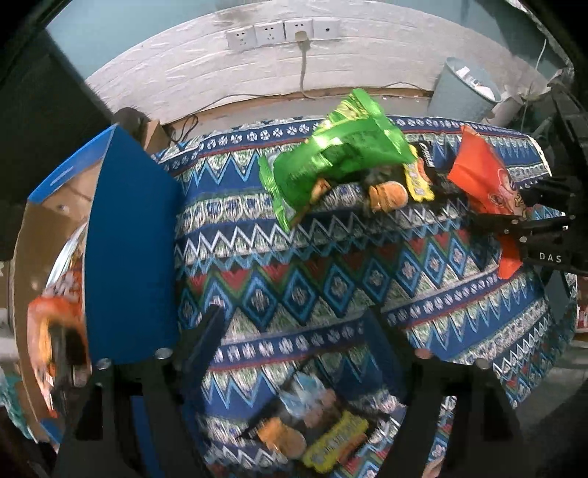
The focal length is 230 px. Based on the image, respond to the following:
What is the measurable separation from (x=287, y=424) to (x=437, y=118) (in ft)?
1.197

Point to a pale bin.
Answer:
(463, 92)

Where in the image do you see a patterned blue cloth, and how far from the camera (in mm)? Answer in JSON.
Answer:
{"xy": [294, 257], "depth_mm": 198}

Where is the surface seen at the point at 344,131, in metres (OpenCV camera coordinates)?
(0.037, -0.082, 0.142)

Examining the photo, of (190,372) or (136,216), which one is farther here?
(136,216)

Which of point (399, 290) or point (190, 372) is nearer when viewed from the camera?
point (190, 372)

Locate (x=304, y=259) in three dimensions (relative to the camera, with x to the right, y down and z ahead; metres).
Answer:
(0.011, 0.010, 0.199)

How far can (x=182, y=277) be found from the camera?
192 millimetres

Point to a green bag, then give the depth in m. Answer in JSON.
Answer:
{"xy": [337, 161], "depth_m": 0.154}

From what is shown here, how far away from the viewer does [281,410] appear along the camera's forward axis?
139 mm

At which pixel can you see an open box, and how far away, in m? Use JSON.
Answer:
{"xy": [128, 239], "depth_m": 0.133}

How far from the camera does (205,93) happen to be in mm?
615

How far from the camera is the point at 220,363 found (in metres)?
0.166

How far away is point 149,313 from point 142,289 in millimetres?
20

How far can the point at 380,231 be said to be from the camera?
20.8cm

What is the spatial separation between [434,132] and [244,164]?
23.1 centimetres

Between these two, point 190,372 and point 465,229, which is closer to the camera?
point 190,372

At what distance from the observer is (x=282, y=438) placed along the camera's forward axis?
0.122 m

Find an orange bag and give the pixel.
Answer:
(55,312)

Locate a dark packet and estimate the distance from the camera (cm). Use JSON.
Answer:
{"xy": [396, 184], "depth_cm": 18.4}

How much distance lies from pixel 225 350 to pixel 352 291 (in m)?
0.121

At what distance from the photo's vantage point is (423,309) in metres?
0.189

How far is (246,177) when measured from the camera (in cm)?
21.2
